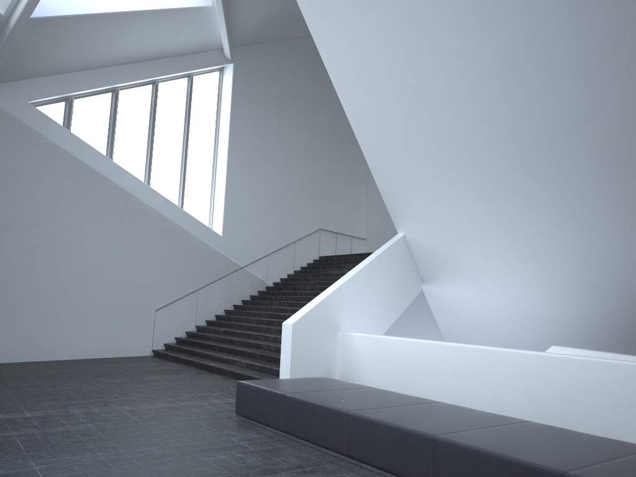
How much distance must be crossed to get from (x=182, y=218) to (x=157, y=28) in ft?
17.5

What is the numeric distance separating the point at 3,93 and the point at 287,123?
10077mm

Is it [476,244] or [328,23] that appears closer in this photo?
[328,23]

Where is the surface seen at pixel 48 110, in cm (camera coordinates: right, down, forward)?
(-689, -328, 1410)

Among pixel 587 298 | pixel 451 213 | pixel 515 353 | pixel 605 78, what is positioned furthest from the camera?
pixel 451 213

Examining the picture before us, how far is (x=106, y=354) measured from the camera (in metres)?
14.4

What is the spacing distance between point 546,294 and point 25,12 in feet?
40.8

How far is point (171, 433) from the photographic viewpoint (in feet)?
21.9

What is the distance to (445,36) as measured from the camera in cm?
898

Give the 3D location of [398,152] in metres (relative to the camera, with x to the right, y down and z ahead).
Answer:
(1.83, -1.95, 12.50)

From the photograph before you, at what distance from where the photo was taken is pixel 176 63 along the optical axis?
16.6 meters

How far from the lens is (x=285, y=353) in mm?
10192

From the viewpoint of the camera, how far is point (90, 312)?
14138 millimetres

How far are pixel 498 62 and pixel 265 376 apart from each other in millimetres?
7188

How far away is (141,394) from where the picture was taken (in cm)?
928

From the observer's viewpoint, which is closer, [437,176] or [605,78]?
[605,78]

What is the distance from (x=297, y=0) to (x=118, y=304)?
29.6ft

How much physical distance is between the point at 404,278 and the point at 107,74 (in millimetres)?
9790

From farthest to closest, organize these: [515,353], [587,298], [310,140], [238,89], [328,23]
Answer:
[310,140], [238,89], [587,298], [328,23], [515,353]

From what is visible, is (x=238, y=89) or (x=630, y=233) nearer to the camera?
(x=630, y=233)

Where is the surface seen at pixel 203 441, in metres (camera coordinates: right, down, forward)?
(-1.32, 2.34, 6.36)

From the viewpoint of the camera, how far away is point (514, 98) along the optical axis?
8.93 meters

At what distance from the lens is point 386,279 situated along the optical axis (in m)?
14.2
